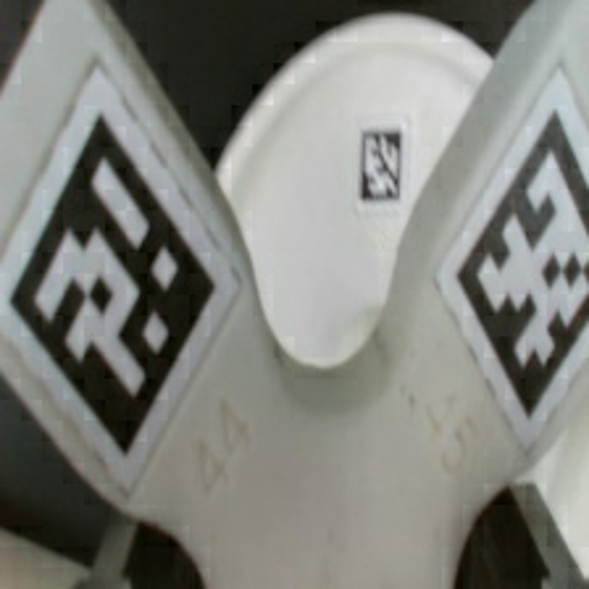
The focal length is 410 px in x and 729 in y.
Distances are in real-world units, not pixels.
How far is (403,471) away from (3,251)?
63 mm

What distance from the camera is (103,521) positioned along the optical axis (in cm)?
21.7

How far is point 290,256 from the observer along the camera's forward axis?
204 mm

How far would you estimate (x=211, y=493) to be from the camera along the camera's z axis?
68 mm

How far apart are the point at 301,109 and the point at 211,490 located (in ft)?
0.459

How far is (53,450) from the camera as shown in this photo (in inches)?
8.21

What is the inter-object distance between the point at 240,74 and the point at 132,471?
150 millimetres

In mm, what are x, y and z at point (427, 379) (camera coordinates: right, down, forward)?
(21, 8, 67)

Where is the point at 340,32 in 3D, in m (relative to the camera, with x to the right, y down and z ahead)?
(0.018, -0.063, 0.180)

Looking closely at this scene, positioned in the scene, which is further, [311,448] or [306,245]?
[306,245]

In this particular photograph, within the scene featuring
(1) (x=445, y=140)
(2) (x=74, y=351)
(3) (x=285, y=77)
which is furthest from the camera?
(1) (x=445, y=140)

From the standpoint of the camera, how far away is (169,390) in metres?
0.063

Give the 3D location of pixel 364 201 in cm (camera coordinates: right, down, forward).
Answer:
(3.2, -2.4, 20.4)

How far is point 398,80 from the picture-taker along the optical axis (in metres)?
0.195

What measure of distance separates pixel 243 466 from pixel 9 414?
0.627 ft

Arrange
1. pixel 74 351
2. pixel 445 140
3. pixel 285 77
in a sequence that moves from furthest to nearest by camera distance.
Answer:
1. pixel 445 140
2. pixel 285 77
3. pixel 74 351

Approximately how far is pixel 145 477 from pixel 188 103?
14.8 centimetres

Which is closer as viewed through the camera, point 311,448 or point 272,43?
point 311,448

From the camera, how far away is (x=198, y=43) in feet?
0.631

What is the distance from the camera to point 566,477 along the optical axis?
0.701ft

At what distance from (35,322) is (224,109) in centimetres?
14.8

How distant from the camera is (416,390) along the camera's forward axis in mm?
68

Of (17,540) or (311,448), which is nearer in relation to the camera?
(311,448)
